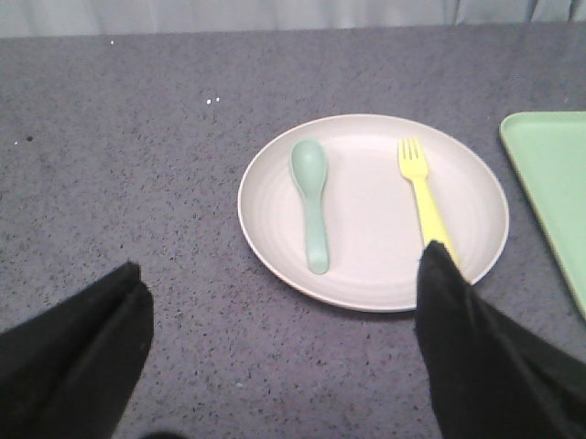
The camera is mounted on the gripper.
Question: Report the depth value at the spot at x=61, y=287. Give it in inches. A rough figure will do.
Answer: 14 inches

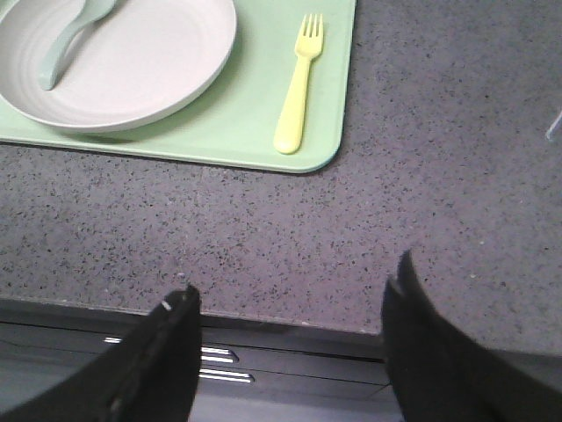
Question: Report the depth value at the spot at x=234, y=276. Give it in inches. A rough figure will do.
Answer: 12 inches

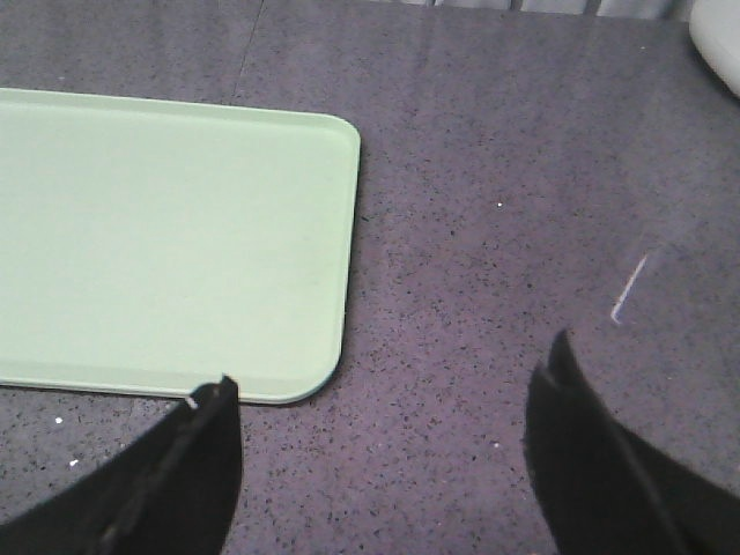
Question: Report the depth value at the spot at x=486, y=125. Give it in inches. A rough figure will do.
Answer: 20 inches

